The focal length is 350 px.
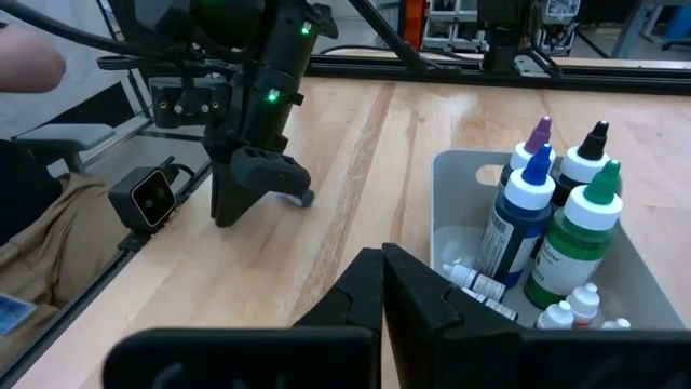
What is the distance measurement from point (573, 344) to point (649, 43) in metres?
4.086

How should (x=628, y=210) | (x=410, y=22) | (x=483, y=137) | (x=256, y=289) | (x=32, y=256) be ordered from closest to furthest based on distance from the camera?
(x=256, y=289)
(x=628, y=210)
(x=483, y=137)
(x=32, y=256)
(x=410, y=22)

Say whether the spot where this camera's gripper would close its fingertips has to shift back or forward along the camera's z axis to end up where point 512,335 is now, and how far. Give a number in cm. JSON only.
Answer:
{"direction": "back", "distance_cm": 7.2}

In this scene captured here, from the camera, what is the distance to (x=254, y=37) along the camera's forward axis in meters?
0.263

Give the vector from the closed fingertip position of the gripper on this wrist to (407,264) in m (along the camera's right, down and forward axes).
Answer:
(0.005, -0.002, -0.021)

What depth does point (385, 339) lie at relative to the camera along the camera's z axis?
0.786 ft

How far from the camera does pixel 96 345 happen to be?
0.245 m

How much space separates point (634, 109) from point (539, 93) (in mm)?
130

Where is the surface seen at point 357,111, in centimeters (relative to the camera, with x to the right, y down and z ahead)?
(1.7, -13.0, 53.5)

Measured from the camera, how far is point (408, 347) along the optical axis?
0.250 ft

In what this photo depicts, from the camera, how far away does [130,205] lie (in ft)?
1.013

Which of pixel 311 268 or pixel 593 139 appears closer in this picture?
pixel 593 139

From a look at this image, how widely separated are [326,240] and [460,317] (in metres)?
0.262

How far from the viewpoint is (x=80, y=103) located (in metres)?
2.014

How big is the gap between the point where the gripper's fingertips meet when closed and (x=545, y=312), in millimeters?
159

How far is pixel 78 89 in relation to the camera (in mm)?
2001

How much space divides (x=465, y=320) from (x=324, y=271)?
9.31 inches

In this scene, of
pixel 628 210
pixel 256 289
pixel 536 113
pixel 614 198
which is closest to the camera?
pixel 614 198

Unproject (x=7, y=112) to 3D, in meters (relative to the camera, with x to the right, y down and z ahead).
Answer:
(-1.630, -0.403, 1.658)

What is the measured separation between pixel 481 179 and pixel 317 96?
0.318 metres

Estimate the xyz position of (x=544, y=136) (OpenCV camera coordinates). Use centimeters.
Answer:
(13.4, -4.1, 23.4)

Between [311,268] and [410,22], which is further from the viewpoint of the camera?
[410,22]

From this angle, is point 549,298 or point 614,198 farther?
point 549,298

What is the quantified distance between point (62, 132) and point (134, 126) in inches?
69.31

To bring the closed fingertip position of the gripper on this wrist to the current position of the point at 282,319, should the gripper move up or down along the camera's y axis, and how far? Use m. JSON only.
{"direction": "down", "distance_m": 0.072}

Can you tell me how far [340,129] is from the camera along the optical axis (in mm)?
492

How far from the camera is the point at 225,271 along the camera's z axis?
294 millimetres
